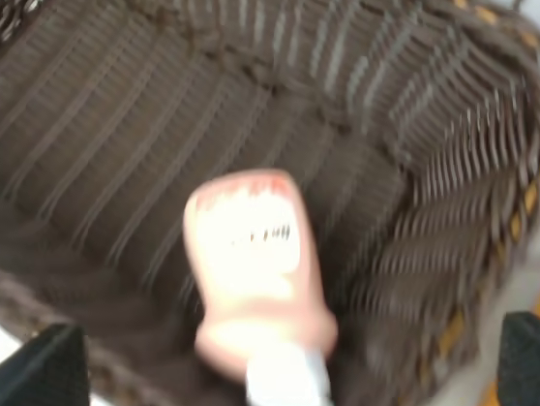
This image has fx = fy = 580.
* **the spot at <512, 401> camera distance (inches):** 4
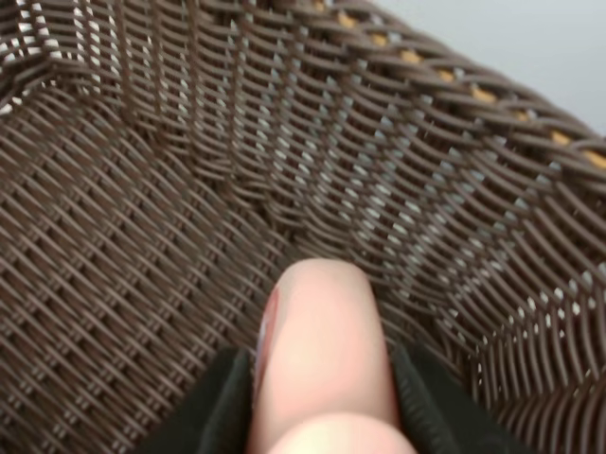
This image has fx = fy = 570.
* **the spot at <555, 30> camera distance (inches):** 14
